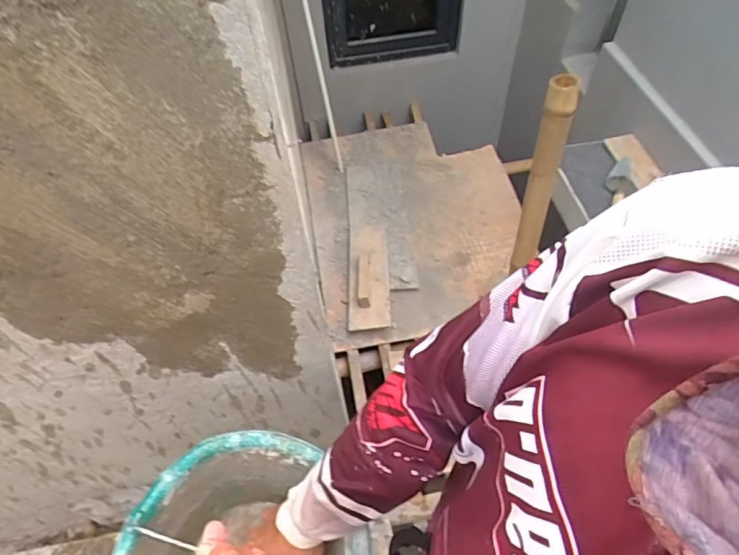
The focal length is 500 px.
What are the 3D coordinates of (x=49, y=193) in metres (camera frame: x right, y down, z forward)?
(-0.305, -0.080, 0.473)

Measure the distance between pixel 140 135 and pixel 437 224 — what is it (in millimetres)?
1622

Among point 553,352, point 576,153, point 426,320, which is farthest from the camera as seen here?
point 426,320

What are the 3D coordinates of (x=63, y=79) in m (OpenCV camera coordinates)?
(-0.240, -0.155, 0.390)

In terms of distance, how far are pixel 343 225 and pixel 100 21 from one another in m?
1.66

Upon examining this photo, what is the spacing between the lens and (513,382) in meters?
0.33

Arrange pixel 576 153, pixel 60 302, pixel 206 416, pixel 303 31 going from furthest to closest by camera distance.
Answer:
pixel 303 31 → pixel 576 153 → pixel 206 416 → pixel 60 302

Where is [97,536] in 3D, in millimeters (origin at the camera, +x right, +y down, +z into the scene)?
(-748, 711, 1364)

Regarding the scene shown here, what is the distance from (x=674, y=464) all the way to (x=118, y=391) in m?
0.81

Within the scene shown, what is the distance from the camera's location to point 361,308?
1.72 metres

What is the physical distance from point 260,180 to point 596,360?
377 millimetres

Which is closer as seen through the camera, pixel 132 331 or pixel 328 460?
pixel 328 460

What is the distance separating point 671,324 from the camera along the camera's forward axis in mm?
229

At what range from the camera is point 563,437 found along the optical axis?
10.04 inches

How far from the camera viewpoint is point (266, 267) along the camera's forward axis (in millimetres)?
631

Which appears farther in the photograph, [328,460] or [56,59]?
[328,460]

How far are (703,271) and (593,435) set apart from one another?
0.306ft

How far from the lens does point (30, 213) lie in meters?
0.49

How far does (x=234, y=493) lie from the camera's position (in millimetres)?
663

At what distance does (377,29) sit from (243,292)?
6.584ft

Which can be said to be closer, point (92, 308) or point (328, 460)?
point (328, 460)

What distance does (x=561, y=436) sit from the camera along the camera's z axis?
25.6 centimetres

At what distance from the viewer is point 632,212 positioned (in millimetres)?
274
